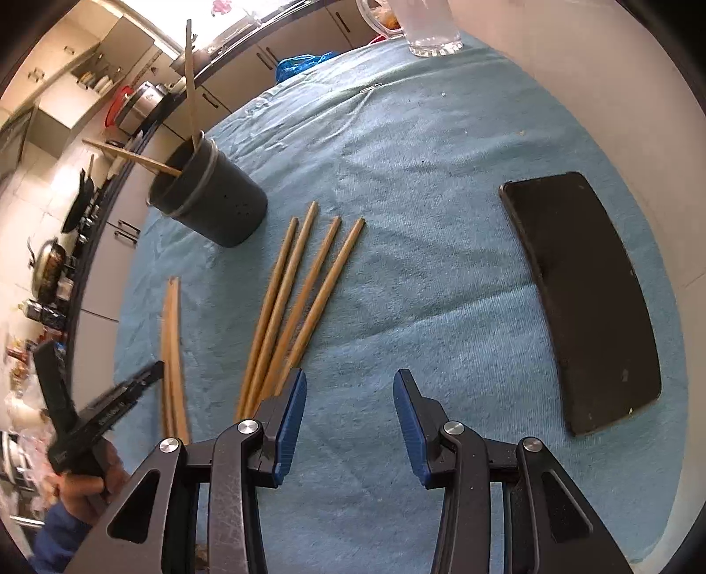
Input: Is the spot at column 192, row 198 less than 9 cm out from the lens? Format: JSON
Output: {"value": false}
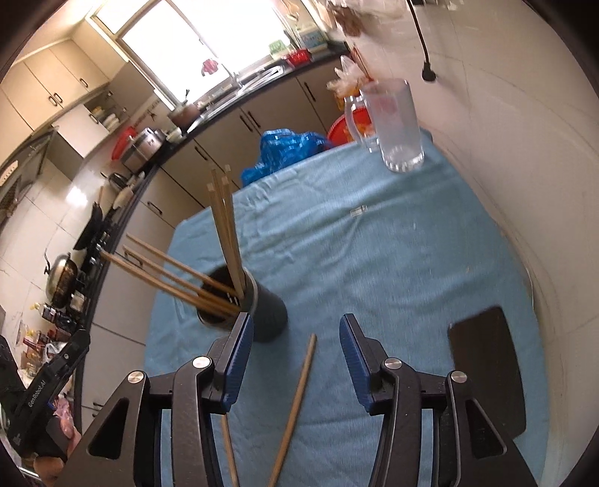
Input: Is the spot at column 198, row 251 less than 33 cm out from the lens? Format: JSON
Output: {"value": false}
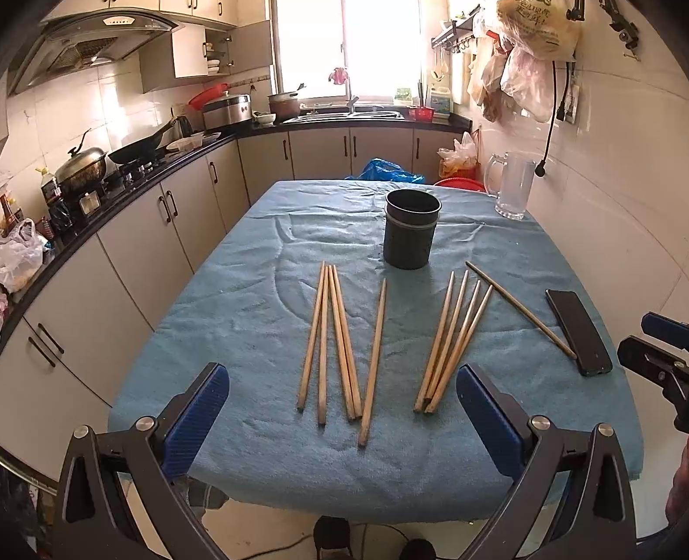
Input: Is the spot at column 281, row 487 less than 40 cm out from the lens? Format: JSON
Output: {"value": true}
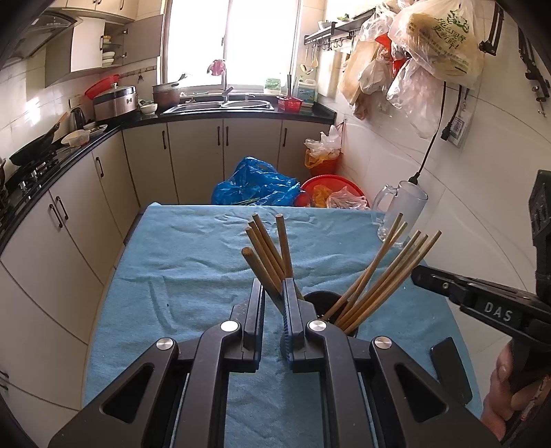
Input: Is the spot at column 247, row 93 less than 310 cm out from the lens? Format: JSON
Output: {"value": true}
